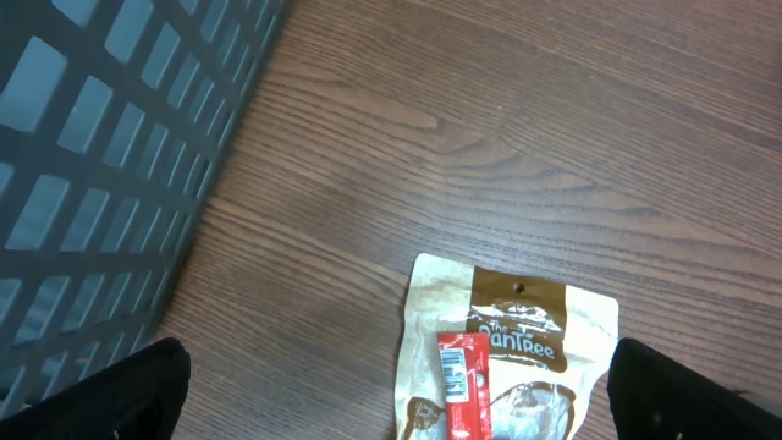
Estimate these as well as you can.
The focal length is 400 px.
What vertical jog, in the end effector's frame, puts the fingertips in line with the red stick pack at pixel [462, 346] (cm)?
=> 11.6 cm down
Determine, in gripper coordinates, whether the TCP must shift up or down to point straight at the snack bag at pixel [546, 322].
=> down
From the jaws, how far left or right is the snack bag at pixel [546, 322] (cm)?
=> 10.8 cm right
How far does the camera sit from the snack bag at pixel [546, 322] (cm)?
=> 27.7 cm
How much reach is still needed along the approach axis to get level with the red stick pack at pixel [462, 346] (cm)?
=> 12.7 cm
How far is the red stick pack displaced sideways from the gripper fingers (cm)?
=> 4.6 cm right
